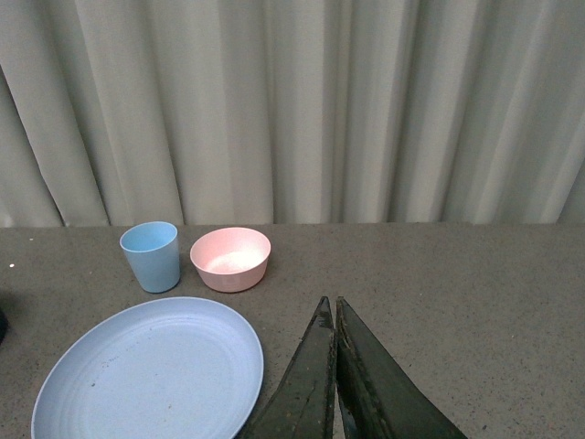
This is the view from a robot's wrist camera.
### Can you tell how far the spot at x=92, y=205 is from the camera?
66.7 cm, roughly.

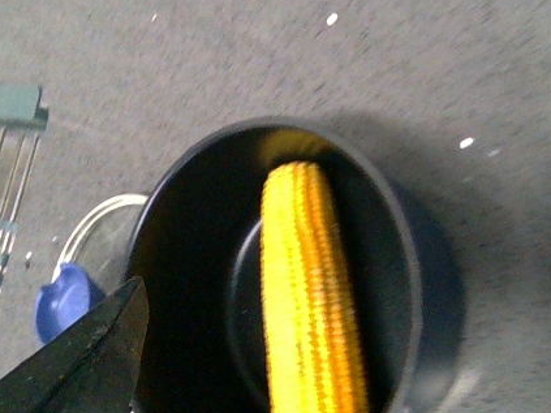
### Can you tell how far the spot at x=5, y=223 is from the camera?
54.8 cm, roughly.

